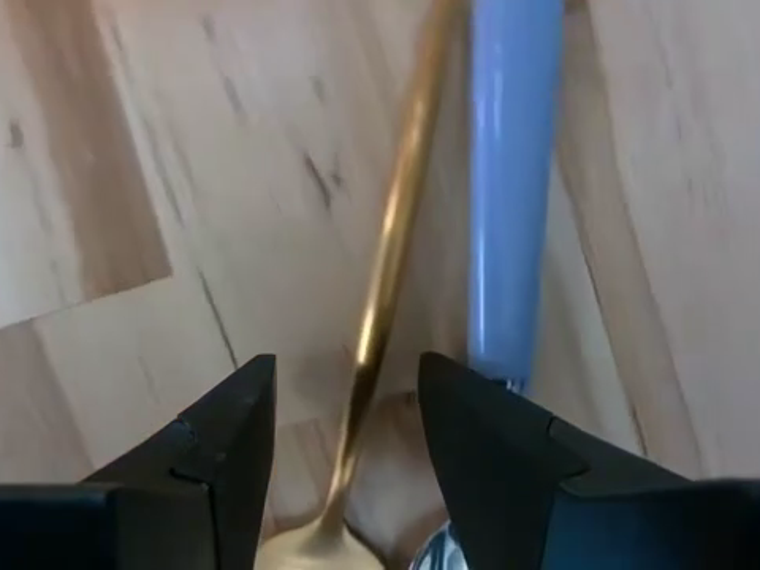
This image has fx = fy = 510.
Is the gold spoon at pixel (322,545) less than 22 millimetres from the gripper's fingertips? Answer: No.
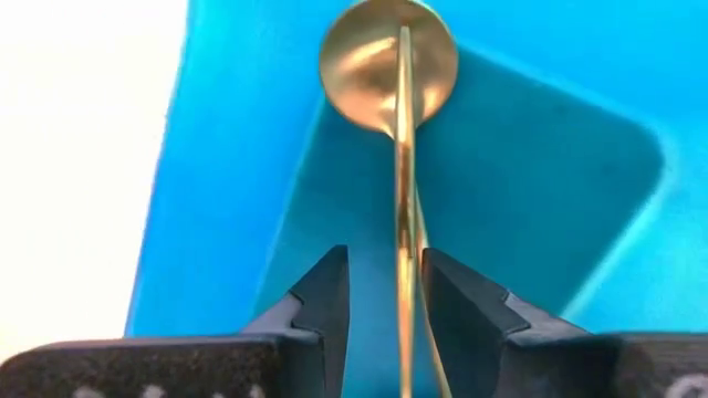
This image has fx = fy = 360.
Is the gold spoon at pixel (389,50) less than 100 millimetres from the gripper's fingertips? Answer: Yes.
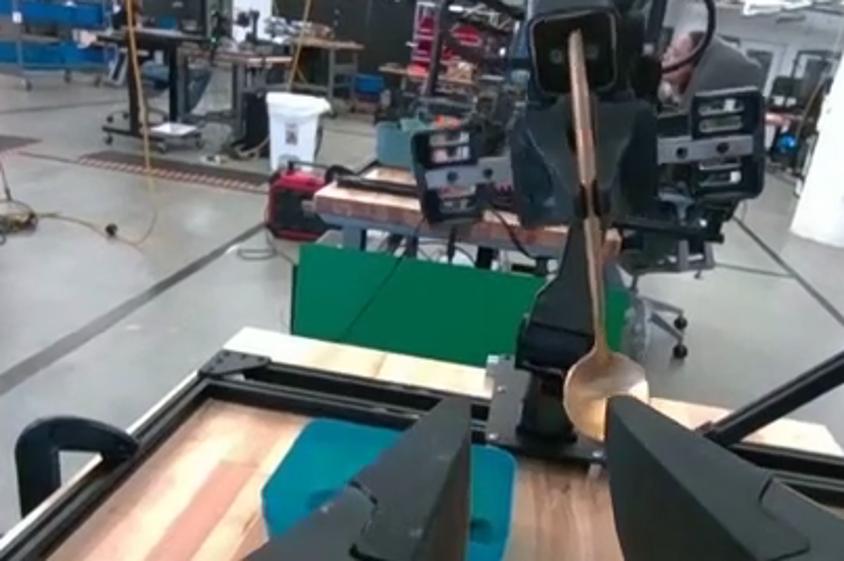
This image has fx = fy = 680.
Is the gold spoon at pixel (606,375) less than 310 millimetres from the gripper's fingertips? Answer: Yes.
